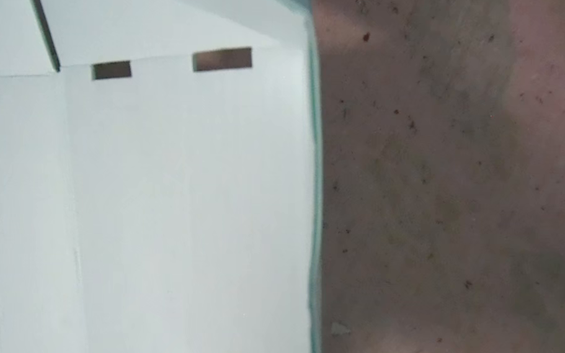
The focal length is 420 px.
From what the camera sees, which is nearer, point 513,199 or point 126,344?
point 513,199

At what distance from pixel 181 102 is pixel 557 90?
11.5cm

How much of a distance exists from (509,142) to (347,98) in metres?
0.052

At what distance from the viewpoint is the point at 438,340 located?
13.4cm

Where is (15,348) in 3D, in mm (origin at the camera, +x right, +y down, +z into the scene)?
(-101, 61, 166)

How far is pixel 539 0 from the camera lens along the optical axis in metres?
0.121

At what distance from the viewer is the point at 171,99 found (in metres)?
0.136

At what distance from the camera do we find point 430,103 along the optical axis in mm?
131

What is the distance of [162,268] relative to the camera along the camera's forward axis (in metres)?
0.143

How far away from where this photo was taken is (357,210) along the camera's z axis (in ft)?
0.453

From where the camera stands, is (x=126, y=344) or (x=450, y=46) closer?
(x=450, y=46)

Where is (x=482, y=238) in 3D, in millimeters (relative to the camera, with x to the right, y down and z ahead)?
(64, 19, 129)

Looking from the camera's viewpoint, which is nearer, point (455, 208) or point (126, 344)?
point (455, 208)

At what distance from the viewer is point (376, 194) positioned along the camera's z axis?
5.37 inches

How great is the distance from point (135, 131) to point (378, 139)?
0.259 ft

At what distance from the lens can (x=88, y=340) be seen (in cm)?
15.6

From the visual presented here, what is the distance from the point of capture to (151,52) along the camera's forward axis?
135 mm

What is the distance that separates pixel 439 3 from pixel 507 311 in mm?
93

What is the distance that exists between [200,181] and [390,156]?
2.42 inches

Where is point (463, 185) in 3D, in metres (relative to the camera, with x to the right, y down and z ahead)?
(0.058, 0.003, 0.129)

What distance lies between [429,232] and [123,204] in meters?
0.102
